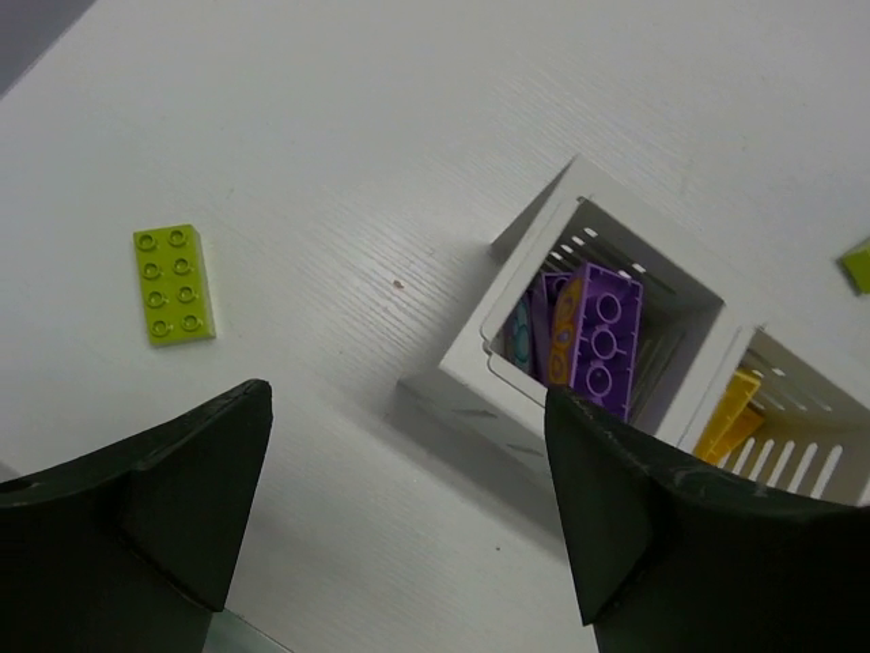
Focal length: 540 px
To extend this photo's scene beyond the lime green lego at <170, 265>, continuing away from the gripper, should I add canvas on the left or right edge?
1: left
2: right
1
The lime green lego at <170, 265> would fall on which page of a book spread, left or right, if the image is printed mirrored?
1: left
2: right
2
